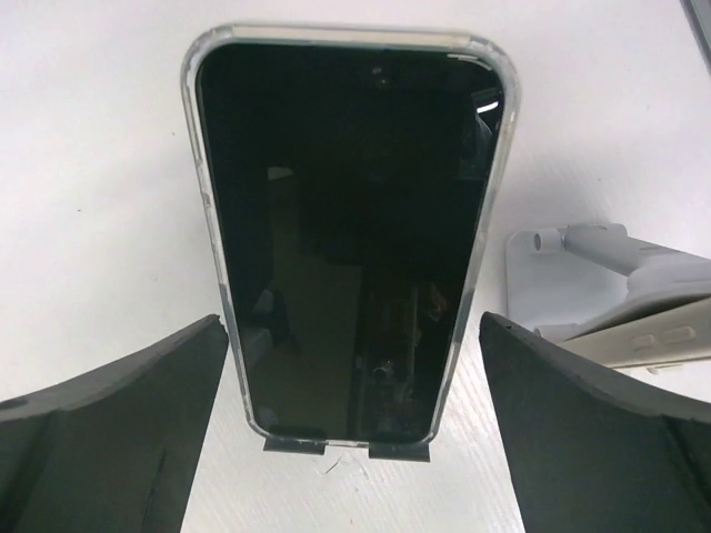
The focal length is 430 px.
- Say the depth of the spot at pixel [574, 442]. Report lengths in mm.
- 84 millimetres
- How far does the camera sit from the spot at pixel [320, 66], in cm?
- 9.4 centimetres
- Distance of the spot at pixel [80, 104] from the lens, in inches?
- 9.4 inches
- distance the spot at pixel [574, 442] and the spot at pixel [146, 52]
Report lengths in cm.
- 26.8 centimetres
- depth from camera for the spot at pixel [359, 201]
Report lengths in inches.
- 4.4 inches
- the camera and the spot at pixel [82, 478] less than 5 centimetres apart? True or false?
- false
